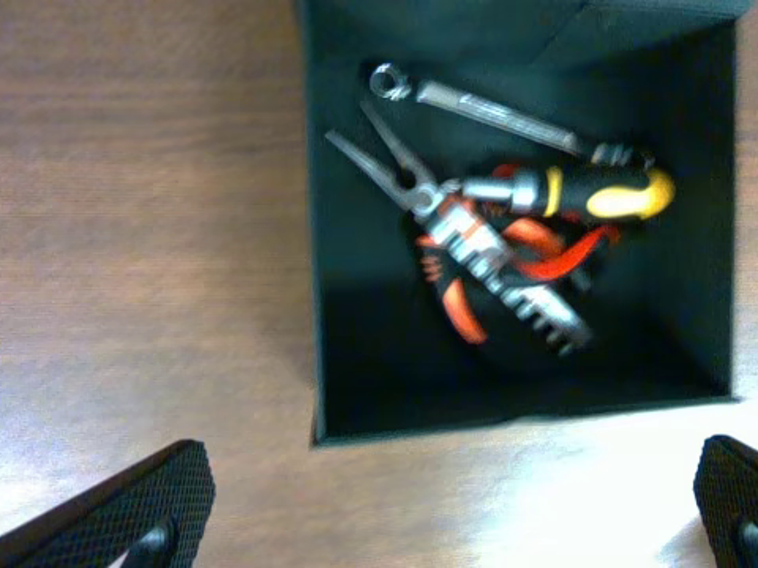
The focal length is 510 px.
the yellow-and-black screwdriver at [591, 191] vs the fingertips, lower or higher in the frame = higher
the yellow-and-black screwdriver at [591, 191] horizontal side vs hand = right
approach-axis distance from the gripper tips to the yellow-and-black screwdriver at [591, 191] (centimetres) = 18.5
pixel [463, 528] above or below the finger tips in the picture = below
